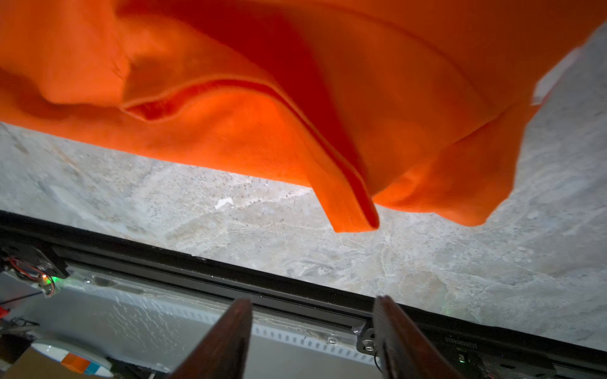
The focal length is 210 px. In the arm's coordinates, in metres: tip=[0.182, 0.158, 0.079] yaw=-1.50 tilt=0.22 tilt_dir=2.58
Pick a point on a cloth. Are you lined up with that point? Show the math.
Cloth: pixel (367, 100)
Where the gripper would land: (323, 193)
Gap right in the picture ≈ 0.020 m
Gap up in the picture ≈ 0.066 m
Picture right, in the arm's axes = (cos(yaw), sin(yaw)) = (cos(-1.50), sin(-1.50)) = (0.071, -0.997)
Picture up, in the arm's axes = (-sin(yaw), cos(yaw)) = (0.997, 0.071)
Move = gap right * picture right + gap up * picture up = 0.020 * (0.071, -0.997) + 0.066 * (0.997, 0.071) = (0.067, -0.015) m
Target = tip + move = (0.182, 0.158) + (0.067, -0.015) = (0.249, 0.143) m
Distance to move = sqrt(0.067^2 + (-0.015)^2) = 0.069 m
Lined up (within 0.02 m)? 0.069 >= 0.02, so no
